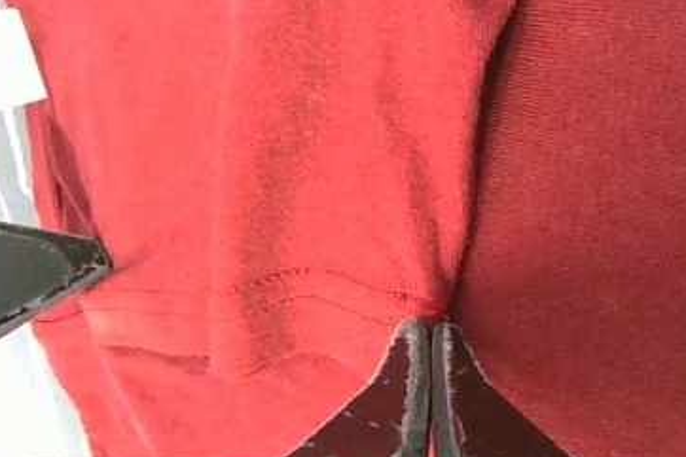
Relative to the jaws, the side-to-side position of the maroon t-shirt located at column 641, row 80 is 31 mm to the right.
